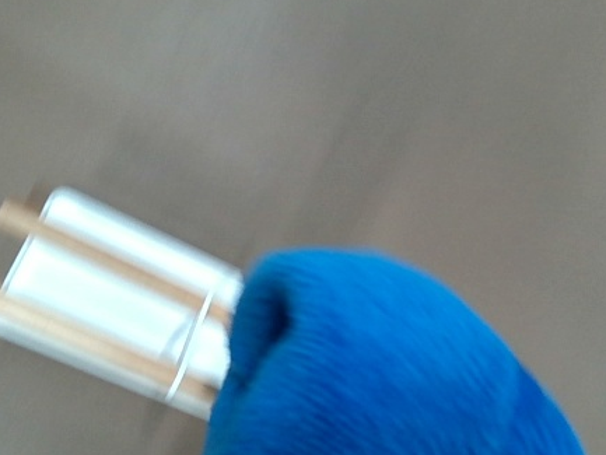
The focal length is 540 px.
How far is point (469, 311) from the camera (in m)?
0.119
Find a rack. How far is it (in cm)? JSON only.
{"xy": [111, 301], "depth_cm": 39.5}
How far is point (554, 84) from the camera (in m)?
0.509
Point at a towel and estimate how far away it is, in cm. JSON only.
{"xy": [385, 430], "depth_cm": 9.7}
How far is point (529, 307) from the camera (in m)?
0.499
